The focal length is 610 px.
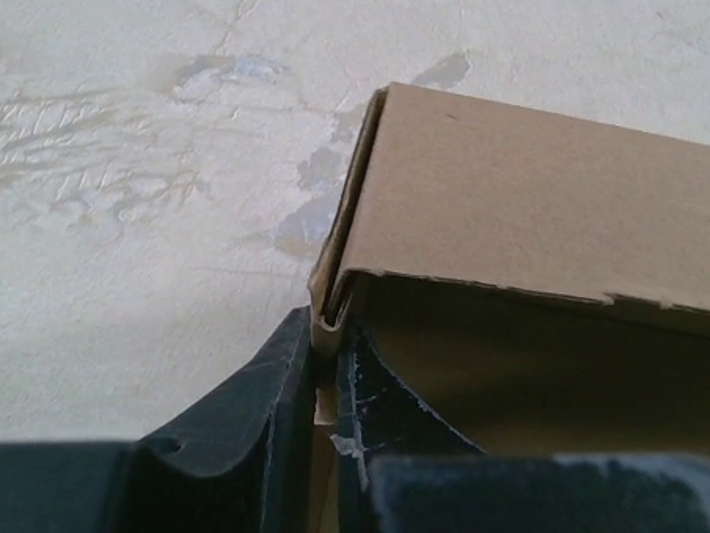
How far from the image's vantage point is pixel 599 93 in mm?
244

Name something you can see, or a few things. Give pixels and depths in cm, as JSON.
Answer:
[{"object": "box", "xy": [589, 209], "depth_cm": 10.7}]

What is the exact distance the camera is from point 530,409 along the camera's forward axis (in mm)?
178

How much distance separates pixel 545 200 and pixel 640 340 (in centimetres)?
10.0

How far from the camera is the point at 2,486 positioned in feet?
0.109

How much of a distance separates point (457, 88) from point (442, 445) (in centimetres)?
19.1

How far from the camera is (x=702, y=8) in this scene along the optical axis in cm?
27.0

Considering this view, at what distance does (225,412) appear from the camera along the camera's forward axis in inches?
3.55

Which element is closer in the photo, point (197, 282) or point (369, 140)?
point (369, 140)

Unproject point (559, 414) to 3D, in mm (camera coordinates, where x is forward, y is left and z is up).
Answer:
(178, -59, -42)

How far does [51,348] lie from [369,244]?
134 millimetres

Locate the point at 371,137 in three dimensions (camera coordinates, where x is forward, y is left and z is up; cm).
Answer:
(11.8, -0.3, 2.5)

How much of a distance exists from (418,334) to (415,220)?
86mm

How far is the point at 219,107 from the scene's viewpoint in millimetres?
232

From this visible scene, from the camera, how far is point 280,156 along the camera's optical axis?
0.223 meters

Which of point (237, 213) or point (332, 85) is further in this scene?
point (332, 85)

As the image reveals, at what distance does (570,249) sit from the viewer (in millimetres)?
102

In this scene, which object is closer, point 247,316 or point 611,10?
point 247,316
